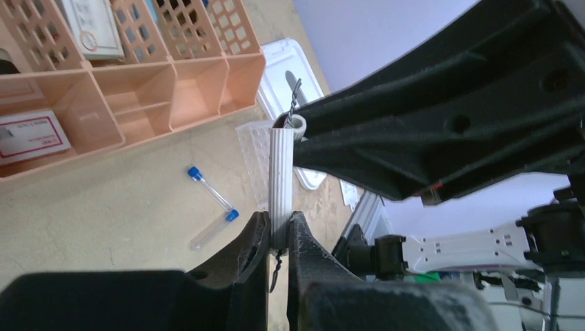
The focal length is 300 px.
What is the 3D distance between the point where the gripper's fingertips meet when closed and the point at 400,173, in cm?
7.1

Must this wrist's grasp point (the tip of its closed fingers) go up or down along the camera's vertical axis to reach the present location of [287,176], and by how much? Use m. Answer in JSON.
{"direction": "up", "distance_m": 0.022}

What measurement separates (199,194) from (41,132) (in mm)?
180

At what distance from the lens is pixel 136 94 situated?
1.097 feet

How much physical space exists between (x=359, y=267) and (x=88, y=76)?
557 mm

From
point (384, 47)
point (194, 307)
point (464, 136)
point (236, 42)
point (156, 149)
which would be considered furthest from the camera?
point (384, 47)

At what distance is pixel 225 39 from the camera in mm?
441

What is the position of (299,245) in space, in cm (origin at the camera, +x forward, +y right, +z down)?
(9.6, 0.1, 2.5)

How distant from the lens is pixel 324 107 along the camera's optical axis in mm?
145

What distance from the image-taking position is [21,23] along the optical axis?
0.254 meters

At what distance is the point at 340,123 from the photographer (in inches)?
6.09

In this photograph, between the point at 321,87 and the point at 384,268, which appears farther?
the point at 321,87

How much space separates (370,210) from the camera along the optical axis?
0.819m

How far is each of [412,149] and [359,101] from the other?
3.5cm

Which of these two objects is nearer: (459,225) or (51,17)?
(51,17)

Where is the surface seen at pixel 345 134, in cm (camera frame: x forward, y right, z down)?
(13.5, 2.2, -1.6)

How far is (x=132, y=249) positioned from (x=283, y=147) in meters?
0.264

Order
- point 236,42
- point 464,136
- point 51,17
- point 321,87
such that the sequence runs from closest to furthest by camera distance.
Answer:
point 464,136 → point 51,17 → point 236,42 → point 321,87

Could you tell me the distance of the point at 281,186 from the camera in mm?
131

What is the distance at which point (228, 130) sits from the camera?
46.0cm

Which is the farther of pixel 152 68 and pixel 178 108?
pixel 178 108

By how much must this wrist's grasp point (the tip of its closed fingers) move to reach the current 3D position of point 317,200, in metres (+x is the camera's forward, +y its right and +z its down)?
(0.476, 0.051, 0.042)

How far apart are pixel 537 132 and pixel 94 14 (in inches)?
14.08

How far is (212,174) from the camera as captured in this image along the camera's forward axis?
0.416 meters

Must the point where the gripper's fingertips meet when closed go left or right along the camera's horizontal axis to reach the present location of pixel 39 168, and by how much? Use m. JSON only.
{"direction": "left", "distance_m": 0.161}

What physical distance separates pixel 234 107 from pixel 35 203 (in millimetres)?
286

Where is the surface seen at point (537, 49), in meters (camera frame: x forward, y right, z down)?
(0.117, 0.096, -0.047)
